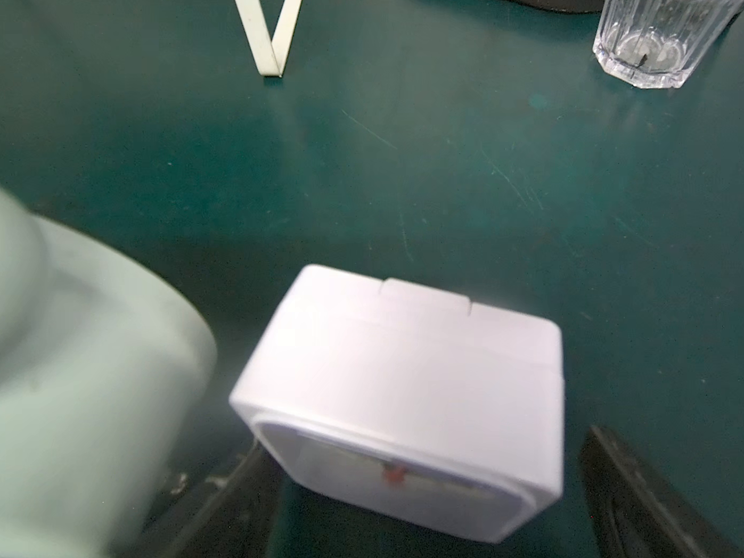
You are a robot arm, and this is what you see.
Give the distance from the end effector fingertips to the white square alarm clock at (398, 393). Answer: 3.5 centimetres
